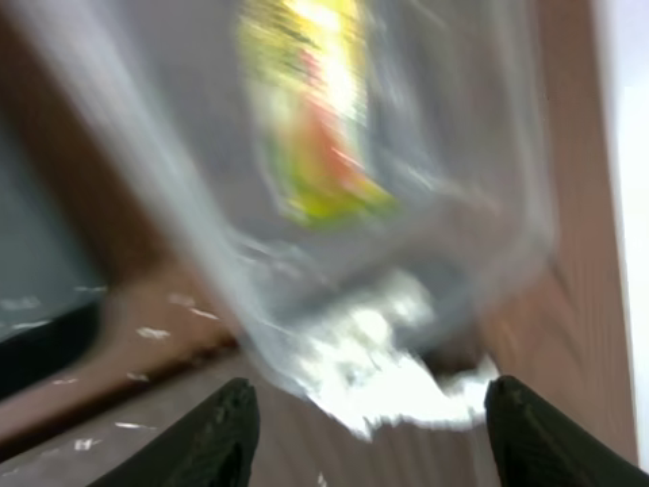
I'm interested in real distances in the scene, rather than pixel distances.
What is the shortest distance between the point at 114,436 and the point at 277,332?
0.105 meters

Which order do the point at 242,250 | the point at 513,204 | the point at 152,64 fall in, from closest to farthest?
the point at 152,64, the point at 242,250, the point at 513,204

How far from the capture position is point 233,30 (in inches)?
8.26

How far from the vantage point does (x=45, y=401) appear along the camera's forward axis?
0.237 meters

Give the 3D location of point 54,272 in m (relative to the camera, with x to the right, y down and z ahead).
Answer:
(-0.126, 0.014, 0.219)

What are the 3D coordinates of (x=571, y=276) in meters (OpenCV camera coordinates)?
(0.214, 0.029, 0.360)

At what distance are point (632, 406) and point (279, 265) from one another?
46.7cm

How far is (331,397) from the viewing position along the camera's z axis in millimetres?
260

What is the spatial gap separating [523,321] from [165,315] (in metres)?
0.277

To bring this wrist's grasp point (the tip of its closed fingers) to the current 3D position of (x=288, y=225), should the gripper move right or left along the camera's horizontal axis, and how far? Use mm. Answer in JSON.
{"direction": "left", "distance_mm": 28}

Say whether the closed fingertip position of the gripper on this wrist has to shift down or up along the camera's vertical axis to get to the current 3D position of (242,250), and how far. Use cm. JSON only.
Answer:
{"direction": "up", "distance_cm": 3.0}

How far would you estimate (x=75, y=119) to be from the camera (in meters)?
0.204

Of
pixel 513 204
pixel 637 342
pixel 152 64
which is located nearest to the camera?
pixel 152 64

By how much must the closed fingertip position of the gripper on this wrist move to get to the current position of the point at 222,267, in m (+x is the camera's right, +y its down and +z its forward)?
(-0.064, -0.021, 0.152)

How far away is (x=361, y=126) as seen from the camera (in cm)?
24.7

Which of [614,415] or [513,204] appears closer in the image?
[513,204]

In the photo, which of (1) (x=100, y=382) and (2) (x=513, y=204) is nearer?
(1) (x=100, y=382)

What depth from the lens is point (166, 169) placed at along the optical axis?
0.220 metres

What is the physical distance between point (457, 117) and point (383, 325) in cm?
14.1

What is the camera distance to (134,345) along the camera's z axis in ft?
0.802

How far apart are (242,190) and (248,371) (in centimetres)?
11.2

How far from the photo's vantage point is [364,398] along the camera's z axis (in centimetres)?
26.6

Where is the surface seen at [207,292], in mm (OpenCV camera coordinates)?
(-64, 27, 250)

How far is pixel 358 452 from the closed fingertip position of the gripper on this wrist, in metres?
0.263

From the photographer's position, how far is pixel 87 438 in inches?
9.84

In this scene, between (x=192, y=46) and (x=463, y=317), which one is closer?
(x=192, y=46)

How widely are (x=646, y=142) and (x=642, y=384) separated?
0.975ft
